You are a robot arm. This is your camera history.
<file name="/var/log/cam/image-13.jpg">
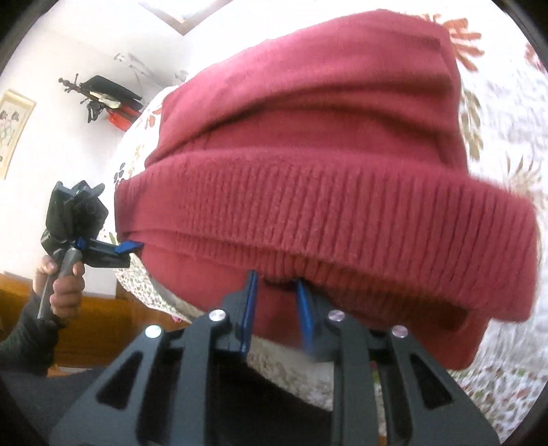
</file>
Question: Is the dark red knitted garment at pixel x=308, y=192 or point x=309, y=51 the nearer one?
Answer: dark red knitted garment at pixel x=308, y=192

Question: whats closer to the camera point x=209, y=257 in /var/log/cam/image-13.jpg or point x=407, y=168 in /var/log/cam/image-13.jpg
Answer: point x=407, y=168 in /var/log/cam/image-13.jpg

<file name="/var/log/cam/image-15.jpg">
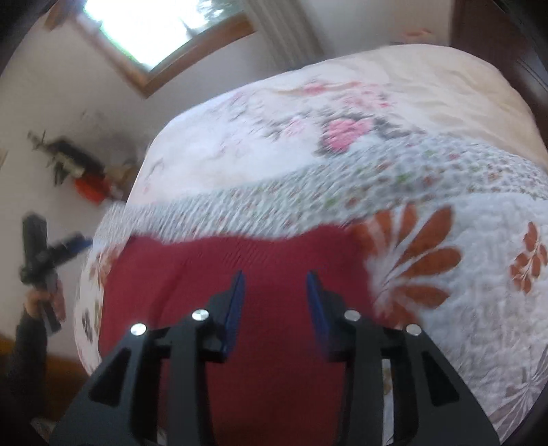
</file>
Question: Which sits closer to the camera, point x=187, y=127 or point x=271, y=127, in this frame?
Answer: point x=271, y=127

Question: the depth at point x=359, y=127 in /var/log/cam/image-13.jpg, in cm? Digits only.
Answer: 13.8

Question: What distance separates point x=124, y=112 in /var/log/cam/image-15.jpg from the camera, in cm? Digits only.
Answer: 154.1

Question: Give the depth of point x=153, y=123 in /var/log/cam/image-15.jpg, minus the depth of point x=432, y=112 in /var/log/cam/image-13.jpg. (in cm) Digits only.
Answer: 164.4

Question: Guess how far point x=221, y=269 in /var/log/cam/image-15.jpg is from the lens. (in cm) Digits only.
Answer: 23.2

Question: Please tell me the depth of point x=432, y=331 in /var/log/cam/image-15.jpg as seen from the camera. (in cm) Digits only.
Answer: 14.9

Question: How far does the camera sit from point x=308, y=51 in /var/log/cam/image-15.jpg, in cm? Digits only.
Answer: 105.9

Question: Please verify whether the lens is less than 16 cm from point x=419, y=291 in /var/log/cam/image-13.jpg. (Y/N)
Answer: Y

